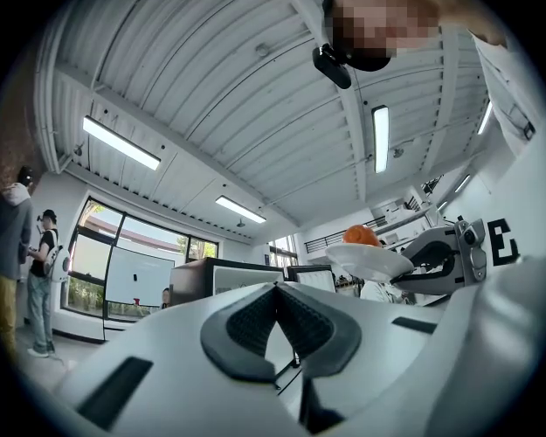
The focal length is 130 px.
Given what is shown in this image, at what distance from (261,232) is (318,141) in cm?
333.4

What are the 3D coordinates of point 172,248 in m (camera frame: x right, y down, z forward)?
(-2.515, 0.754, 2.805)

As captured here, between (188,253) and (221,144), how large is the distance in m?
2.87

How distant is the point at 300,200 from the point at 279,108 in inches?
77.70

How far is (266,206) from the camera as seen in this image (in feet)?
8.96

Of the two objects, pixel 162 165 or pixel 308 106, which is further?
pixel 162 165

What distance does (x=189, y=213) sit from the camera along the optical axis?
2.93 meters

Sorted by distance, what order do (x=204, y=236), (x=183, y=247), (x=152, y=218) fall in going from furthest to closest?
(x=204, y=236) > (x=183, y=247) > (x=152, y=218)

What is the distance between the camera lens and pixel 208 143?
153.4cm

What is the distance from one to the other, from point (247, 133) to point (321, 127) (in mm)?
966

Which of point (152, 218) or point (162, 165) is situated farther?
point (152, 218)

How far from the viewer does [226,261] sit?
1.235ft

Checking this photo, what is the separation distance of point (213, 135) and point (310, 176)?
1.71 m

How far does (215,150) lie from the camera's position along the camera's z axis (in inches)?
64.94

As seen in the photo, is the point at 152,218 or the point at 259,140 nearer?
the point at 259,140

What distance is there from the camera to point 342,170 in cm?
223.1

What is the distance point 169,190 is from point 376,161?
359.1 cm

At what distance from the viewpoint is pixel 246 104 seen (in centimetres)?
118.4

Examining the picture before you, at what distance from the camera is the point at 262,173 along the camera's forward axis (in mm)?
2146

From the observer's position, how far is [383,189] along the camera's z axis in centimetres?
273.6

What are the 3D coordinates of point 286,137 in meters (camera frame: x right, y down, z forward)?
(0.187, -1.092, 1.615)

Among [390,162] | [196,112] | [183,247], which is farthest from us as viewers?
[183,247]

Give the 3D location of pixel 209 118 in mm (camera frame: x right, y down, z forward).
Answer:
(-751, -1181, 1249)
